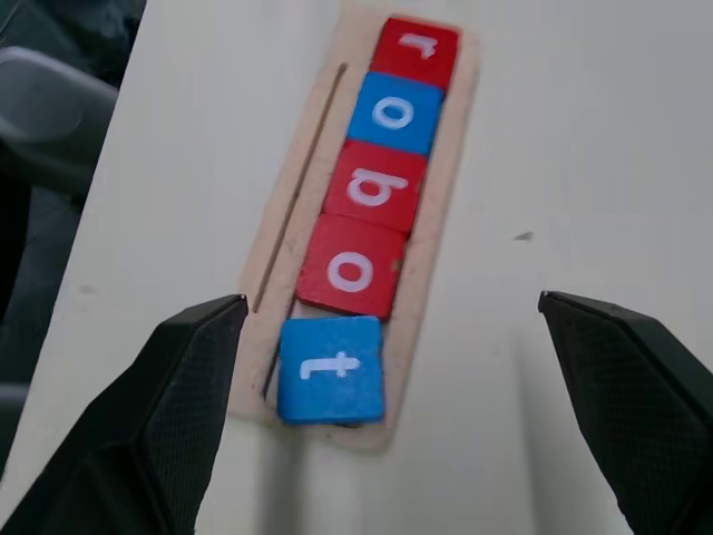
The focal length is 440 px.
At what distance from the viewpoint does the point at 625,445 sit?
0.238ft

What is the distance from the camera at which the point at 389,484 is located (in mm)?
143

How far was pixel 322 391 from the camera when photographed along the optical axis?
0.139 metres

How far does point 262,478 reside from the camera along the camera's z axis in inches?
5.61

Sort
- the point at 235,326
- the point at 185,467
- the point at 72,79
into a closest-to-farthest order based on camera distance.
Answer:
the point at 185,467 < the point at 235,326 < the point at 72,79

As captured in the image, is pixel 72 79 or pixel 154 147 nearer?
pixel 154 147

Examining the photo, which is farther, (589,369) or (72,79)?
(72,79)

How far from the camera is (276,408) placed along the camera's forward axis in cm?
14.7

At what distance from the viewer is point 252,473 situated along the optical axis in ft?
0.469

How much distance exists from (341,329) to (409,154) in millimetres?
74

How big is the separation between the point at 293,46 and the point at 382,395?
15.3cm

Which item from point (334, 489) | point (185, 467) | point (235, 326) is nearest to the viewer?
point (185, 467)

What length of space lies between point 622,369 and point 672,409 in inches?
0.45

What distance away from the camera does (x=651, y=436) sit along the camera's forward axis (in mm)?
66

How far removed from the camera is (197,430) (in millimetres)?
72

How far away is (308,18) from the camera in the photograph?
0.198 m

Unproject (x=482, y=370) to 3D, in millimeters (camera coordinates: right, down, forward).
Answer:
(47, 37, 154)

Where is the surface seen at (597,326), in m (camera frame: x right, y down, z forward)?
(0.046, 0.011, 0.081)

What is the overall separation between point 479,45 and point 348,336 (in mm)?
144

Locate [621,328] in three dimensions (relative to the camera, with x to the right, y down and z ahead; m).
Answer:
(0.047, 0.011, 0.074)

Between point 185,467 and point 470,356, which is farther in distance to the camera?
point 470,356
